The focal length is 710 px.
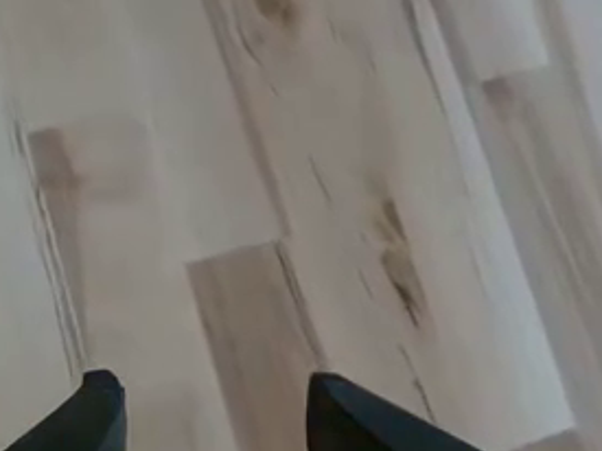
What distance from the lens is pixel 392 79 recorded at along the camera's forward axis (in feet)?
1.01

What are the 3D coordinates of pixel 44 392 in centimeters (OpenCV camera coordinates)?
(-9.0, 5.9, 23.7)

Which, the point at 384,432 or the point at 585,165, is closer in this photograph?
the point at 384,432

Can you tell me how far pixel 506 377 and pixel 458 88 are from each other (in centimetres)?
11.9

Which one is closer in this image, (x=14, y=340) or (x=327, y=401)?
(x=327, y=401)

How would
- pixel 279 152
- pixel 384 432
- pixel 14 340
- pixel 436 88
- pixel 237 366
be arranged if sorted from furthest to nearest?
pixel 436 88 > pixel 279 152 > pixel 237 366 > pixel 14 340 > pixel 384 432

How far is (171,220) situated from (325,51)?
0.10 meters

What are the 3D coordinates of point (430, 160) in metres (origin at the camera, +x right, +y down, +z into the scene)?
(0.050, -0.025, 0.304)

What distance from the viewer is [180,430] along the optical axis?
9.80 inches

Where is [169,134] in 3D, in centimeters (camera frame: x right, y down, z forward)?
(-5.1, -3.5, 27.3)

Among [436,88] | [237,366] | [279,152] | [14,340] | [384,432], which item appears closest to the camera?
[384,432]

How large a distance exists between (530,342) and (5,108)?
224mm

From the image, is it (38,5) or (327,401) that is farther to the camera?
(38,5)

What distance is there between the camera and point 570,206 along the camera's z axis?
0.32 m

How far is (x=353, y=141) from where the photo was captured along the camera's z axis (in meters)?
0.30

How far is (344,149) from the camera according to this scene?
0.29m

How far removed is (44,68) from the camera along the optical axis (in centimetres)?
26.3

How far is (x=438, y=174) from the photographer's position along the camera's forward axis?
0.30 meters

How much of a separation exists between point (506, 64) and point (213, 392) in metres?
0.19

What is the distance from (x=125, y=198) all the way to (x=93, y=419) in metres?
0.19

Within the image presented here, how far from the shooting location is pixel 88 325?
0.25 m

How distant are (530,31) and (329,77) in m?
0.09

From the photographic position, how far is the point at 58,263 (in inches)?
9.78
